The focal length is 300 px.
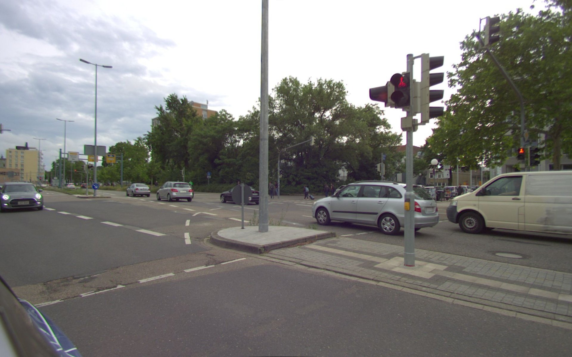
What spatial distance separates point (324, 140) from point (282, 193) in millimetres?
8692

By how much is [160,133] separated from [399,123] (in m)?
57.5

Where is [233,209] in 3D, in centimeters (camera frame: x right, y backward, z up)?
(-294, -1798, -186)

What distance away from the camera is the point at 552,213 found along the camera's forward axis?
7848 millimetres

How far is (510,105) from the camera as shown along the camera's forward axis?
16.4 meters

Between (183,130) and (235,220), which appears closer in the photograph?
(235,220)

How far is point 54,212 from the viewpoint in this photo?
1487 cm

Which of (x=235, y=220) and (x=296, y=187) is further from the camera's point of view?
(x=296, y=187)

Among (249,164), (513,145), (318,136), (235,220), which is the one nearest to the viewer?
(235,220)

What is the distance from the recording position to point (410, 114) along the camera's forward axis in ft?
16.5

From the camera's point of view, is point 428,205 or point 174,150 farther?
point 174,150

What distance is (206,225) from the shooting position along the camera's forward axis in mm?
10375

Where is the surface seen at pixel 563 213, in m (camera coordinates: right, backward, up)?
(7.31, -7.71, -0.90)

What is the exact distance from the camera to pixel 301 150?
121 ft

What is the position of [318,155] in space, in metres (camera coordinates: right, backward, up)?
(5.16, -41.13, 2.97)

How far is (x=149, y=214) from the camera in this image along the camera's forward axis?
1430 cm

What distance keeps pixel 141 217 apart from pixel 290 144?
88.9 feet

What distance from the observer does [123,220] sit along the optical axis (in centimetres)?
1171

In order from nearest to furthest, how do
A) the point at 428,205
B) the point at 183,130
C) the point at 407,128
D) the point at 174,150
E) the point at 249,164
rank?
the point at 407,128, the point at 428,205, the point at 249,164, the point at 174,150, the point at 183,130

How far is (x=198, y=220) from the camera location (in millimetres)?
11605

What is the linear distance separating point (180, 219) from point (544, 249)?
1158cm

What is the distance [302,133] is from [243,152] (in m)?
11.4

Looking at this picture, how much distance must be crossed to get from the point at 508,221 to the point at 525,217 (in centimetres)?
44
